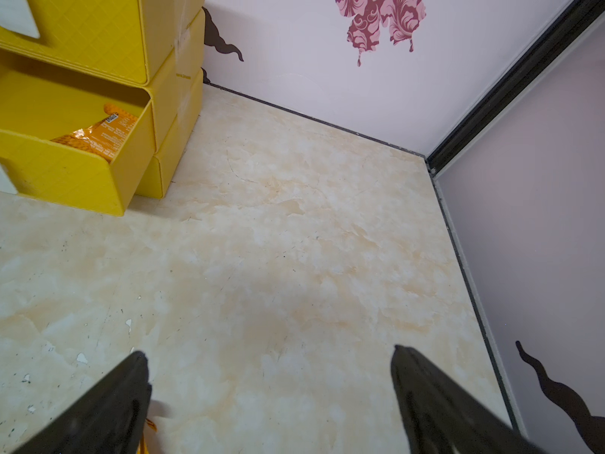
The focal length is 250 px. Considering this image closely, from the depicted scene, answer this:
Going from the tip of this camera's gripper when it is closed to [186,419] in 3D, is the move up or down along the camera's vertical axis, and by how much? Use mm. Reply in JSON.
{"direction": "down", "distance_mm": 114}

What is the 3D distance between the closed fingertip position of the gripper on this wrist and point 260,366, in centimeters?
19.9

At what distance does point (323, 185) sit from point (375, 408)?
11.81 inches

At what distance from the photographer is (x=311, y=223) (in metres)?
0.396

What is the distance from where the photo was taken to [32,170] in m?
0.168

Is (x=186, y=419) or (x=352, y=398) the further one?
(x=352, y=398)

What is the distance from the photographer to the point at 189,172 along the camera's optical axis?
36.4 cm

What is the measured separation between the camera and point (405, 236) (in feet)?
1.500

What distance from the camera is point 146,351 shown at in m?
0.236

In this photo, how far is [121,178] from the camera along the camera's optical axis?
0.193 metres

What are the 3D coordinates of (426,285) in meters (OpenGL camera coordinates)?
(0.185, -0.082, -0.416)

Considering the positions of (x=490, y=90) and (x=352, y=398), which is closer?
(x=352, y=398)

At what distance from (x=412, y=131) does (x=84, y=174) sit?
638 mm

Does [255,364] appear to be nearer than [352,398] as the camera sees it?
Yes

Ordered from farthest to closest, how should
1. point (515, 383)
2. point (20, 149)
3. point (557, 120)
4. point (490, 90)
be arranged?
point (490, 90)
point (557, 120)
point (515, 383)
point (20, 149)

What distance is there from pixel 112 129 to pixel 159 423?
263 mm

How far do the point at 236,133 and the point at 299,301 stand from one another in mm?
296

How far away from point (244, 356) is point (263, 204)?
0.644 feet

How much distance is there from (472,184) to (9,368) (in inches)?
29.18

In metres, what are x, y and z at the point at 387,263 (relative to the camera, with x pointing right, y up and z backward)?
(0.126, -0.051, -0.411)

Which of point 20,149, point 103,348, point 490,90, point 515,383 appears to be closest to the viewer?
point 20,149

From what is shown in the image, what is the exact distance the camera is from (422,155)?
2.186 feet

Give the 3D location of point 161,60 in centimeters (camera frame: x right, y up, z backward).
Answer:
(-13.2, 14.4, -21.7)

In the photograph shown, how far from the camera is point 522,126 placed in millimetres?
514

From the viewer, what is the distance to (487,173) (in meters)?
0.555

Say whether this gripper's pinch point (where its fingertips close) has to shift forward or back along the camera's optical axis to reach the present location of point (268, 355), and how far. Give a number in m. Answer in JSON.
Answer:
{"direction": "forward", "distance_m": 0.182}

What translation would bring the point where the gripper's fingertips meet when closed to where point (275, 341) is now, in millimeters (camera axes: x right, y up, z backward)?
(-22, -72, -192)
